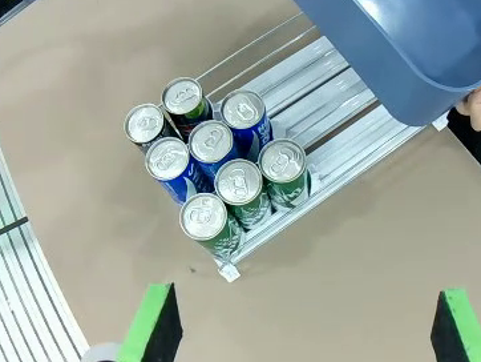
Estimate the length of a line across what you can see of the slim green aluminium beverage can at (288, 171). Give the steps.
Actual span ≈ 4.4 cm
Edges: (266, 179), (305, 166)
Apparent span = √((305 - 266)² + (179 - 166)²) = 41 px
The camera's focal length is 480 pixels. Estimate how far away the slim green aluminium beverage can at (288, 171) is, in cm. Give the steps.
Distance from the camera = focal length · actual span / apparent span = 480 · 4.4 / 41 = 51.5 cm
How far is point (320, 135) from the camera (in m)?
0.67
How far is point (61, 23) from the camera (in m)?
0.79
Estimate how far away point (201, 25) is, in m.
0.76
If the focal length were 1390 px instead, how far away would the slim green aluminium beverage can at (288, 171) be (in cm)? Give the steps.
Distance from the camera = focal length · actual span / apparent span = 1390 · 4.4 / 41 = 149.2 cm
